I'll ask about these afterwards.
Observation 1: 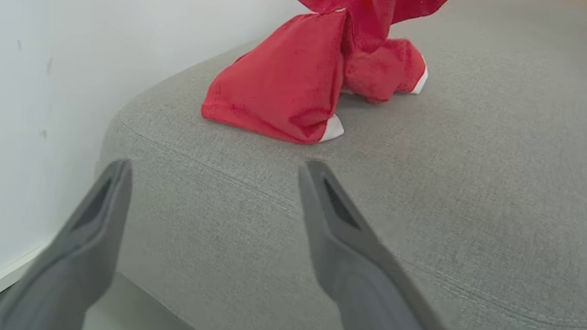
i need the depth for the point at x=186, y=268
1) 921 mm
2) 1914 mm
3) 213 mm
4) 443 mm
4)
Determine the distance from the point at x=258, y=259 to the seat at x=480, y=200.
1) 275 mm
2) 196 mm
2)
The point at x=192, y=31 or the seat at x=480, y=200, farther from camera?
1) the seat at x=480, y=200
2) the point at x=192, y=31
2)
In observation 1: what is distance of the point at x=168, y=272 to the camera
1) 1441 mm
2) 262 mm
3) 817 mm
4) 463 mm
4)
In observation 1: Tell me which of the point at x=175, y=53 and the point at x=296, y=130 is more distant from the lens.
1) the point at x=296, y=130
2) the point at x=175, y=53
2)
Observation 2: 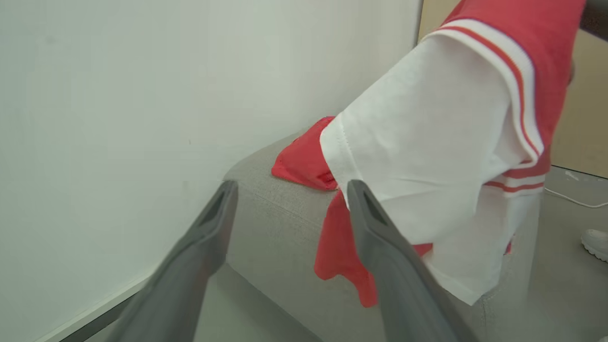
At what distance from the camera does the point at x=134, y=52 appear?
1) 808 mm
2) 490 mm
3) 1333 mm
2)
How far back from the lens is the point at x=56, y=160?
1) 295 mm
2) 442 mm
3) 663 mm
2)
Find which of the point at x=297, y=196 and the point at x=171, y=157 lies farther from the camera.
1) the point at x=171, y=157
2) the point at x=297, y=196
1)
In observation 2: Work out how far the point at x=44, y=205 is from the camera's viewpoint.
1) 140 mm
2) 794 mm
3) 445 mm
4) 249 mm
3)
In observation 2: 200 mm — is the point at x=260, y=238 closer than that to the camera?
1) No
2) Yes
1)
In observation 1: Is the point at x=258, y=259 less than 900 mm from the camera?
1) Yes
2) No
1)
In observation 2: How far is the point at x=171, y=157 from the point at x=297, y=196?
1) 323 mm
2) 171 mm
1)
